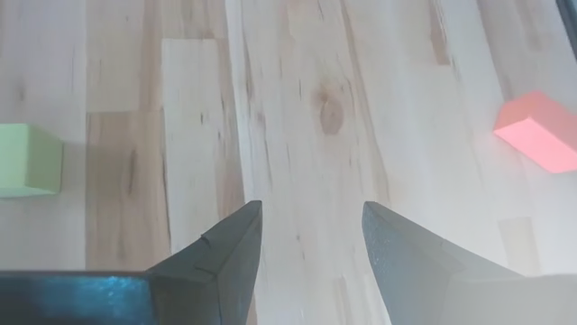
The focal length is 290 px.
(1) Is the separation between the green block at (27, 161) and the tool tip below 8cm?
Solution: No
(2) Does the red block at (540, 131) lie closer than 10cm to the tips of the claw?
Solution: No
